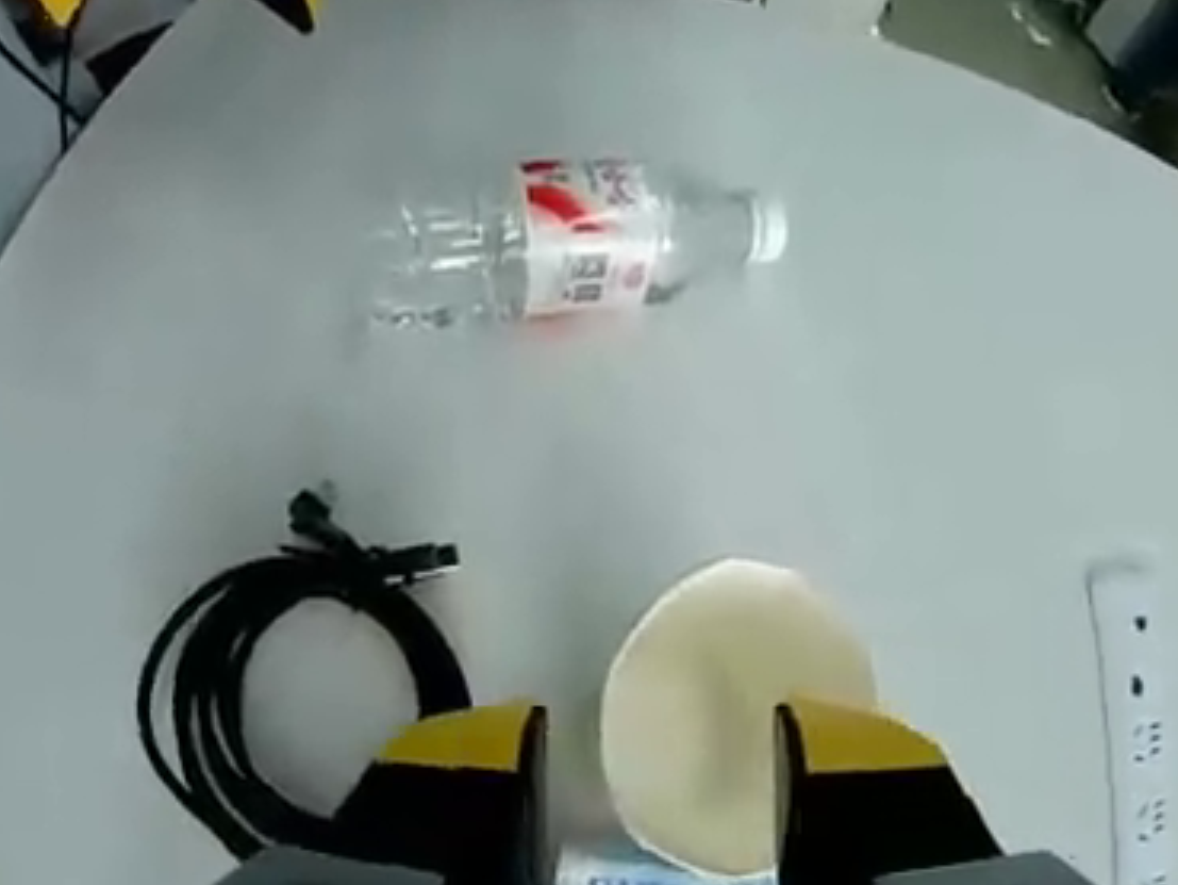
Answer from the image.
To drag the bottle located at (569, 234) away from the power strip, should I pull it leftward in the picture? yes
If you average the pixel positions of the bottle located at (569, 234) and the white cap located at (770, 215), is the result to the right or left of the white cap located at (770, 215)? left
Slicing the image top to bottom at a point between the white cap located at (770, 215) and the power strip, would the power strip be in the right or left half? right
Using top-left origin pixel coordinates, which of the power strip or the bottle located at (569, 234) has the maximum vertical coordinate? the power strip
